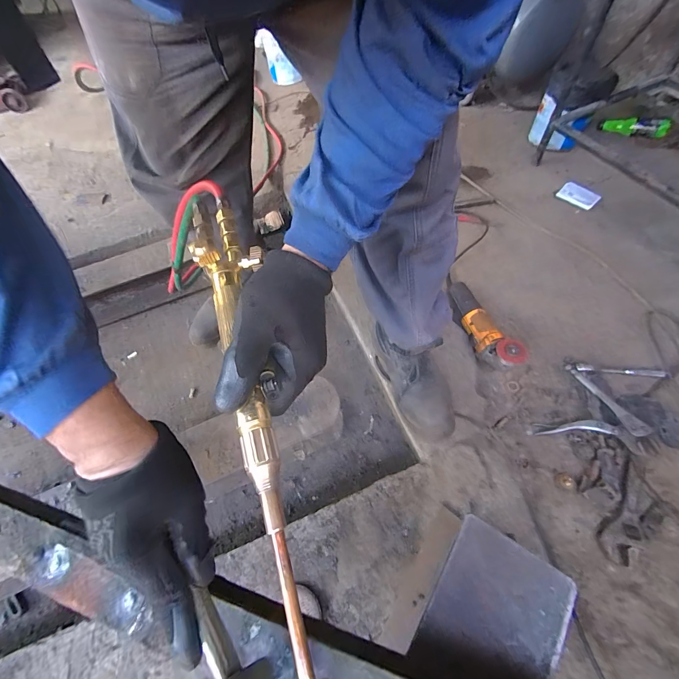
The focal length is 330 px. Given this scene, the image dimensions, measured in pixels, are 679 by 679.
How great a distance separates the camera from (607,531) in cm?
58.4

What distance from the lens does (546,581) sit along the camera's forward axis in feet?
1.17

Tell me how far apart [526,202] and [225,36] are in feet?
3.33

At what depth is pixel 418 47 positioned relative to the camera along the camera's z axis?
23.8 cm

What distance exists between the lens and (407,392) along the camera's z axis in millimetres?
671

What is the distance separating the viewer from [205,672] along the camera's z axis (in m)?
0.53

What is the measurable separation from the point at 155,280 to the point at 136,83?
683 millimetres

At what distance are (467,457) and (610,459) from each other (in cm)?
27.5

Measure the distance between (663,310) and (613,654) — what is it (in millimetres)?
742

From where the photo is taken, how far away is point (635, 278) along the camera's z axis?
0.87 m

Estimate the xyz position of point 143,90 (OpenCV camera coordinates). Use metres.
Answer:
(-0.281, -0.357, 0.473)

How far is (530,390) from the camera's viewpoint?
0.75 metres

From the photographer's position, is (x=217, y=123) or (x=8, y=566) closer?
(x=8, y=566)

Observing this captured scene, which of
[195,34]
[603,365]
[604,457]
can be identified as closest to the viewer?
[195,34]

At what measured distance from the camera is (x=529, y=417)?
0.71 meters

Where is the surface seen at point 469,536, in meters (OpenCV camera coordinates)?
(0.151, 0.230, 0.385)

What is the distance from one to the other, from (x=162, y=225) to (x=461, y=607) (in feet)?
4.08

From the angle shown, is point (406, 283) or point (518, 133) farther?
point (518, 133)

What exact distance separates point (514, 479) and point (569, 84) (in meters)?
1.11

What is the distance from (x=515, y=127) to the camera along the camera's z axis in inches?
49.03

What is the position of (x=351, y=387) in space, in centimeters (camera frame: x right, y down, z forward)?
(3.2, 12.8, 88.5)

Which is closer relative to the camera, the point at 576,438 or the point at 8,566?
the point at 8,566

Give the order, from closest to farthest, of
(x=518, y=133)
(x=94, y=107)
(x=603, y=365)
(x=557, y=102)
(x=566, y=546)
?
(x=566, y=546) → (x=603, y=365) → (x=557, y=102) → (x=518, y=133) → (x=94, y=107)
